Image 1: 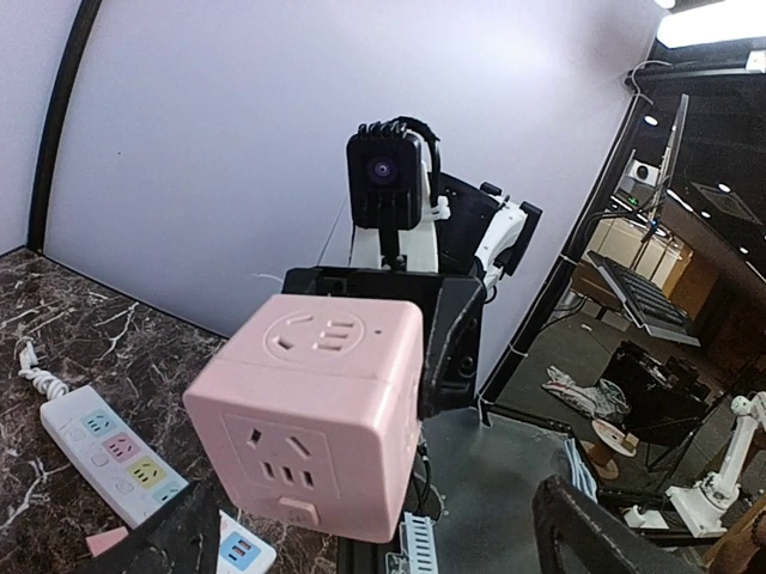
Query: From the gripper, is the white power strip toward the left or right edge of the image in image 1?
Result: left
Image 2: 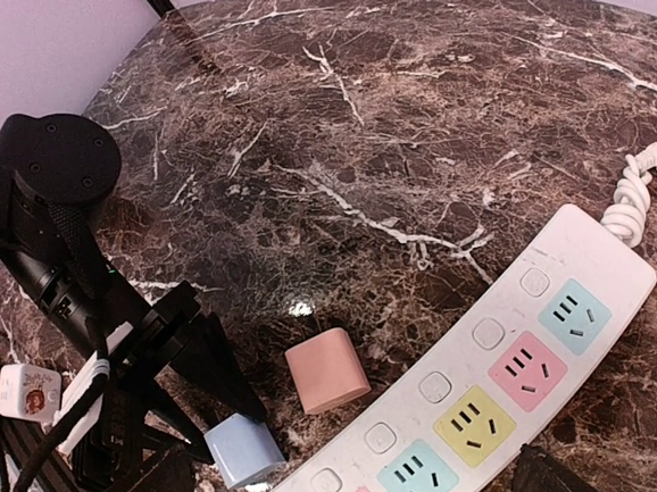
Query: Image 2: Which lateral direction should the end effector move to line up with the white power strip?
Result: right
